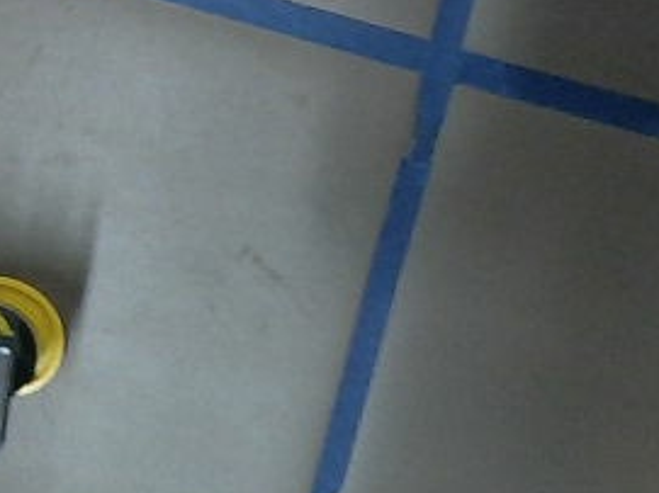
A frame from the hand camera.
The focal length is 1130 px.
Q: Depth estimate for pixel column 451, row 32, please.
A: ~0.338 metres
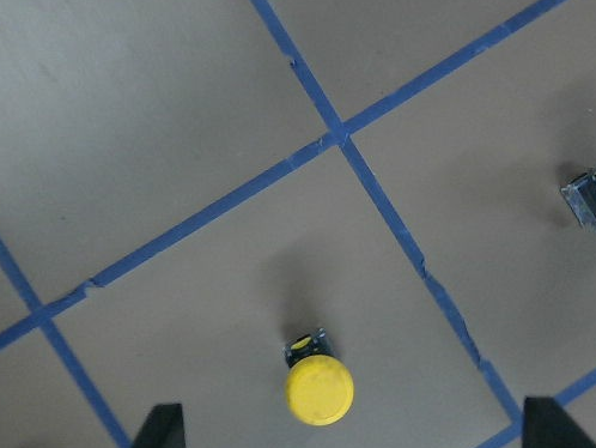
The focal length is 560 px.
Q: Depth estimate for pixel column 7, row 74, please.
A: ~0.382 metres
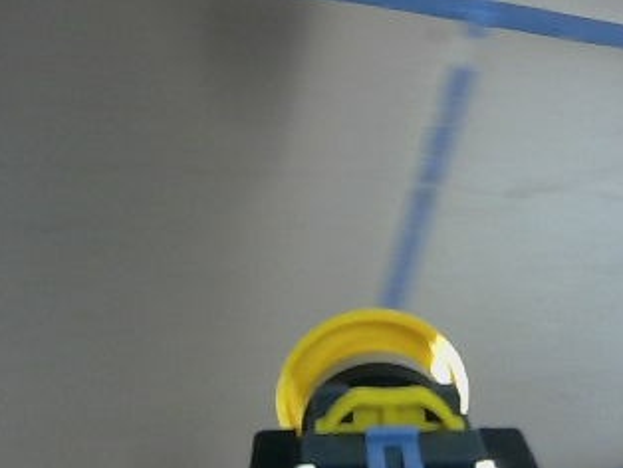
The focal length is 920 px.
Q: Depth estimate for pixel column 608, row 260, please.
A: ~0.458 metres
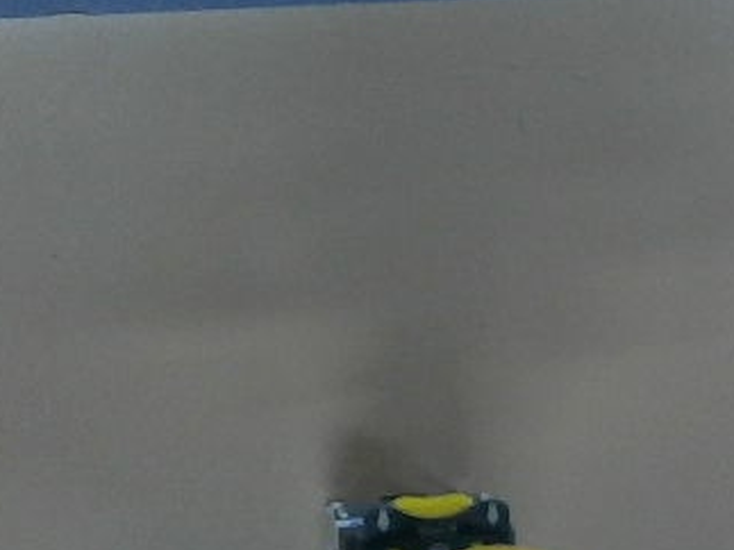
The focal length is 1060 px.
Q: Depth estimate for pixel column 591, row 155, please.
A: ~0.222 metres
